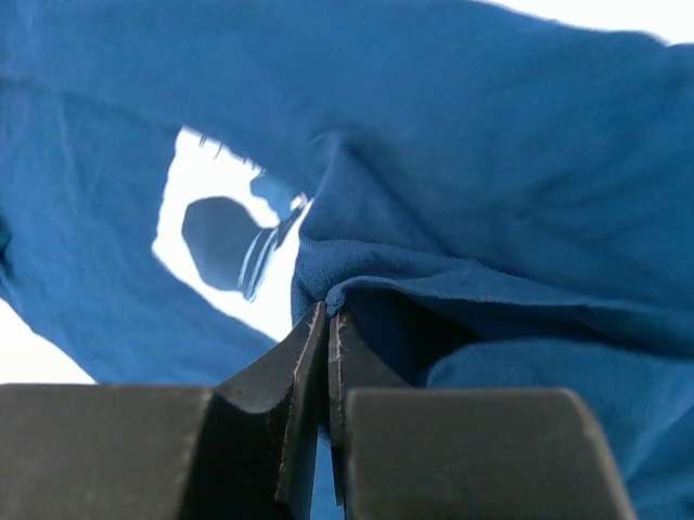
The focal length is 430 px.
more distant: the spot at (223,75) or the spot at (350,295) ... The spot at (223,75).
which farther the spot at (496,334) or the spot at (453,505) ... The spot at (496,334).
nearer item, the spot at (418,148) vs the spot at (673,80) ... The spot at (673,80).
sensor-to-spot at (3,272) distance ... 392 mm.
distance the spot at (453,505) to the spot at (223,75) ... 251 mm.
